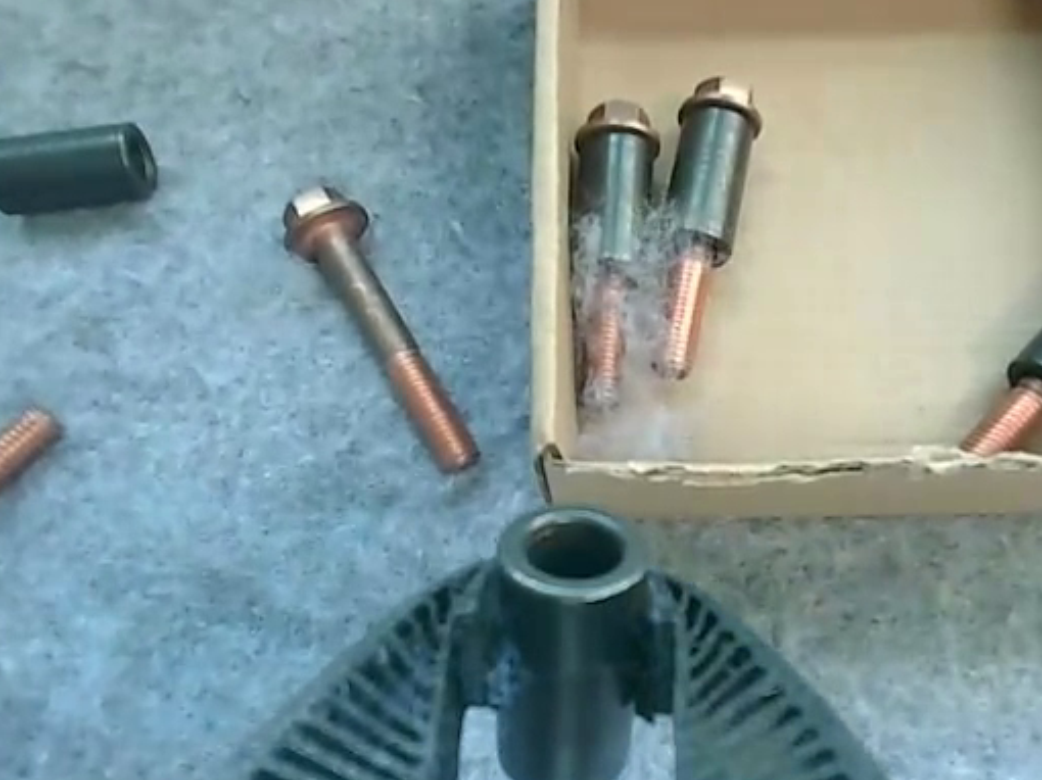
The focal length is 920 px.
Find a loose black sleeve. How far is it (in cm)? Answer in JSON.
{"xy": [70, 168], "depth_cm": 21.8}
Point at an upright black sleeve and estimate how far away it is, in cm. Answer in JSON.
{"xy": [571, 652], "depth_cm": 11.2}
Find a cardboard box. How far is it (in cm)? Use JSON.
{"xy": [820, 468], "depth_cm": 16.0}
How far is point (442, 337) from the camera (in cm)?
22.0
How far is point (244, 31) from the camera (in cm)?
24.9
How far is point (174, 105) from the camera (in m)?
0.241
